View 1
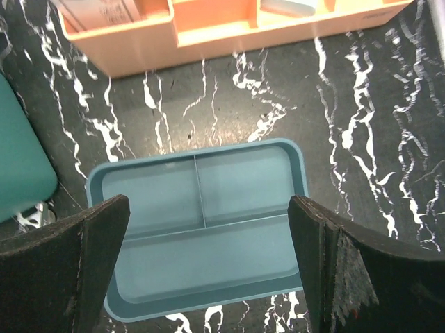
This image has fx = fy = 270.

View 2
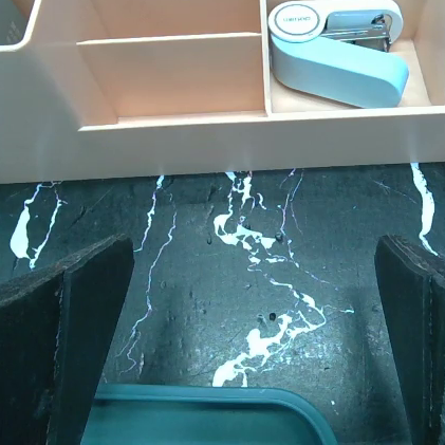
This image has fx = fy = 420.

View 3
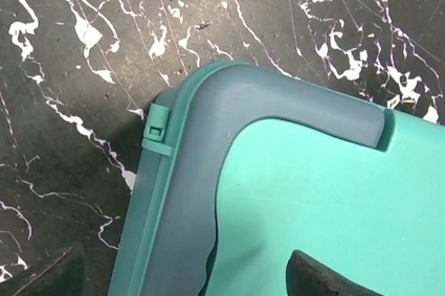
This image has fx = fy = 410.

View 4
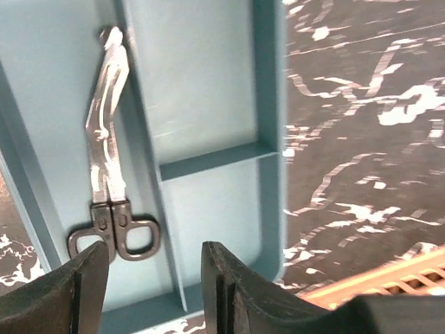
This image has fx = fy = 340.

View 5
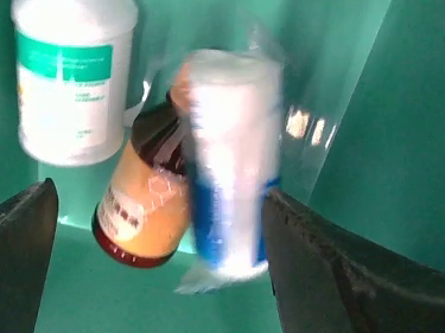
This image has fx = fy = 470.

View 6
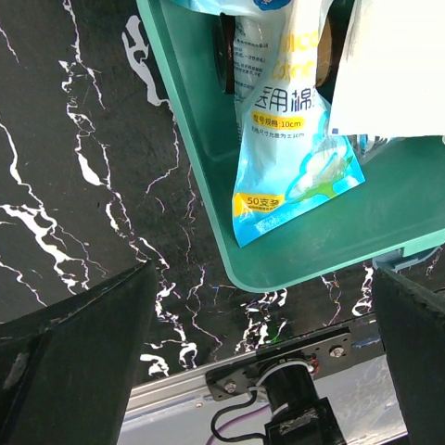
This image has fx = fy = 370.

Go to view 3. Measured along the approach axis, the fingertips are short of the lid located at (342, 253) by 1.4 centimeters.
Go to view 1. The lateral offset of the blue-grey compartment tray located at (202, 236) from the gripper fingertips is 1.4 centimeters to the left.
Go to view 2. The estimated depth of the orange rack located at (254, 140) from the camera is 19.1 centimeters.
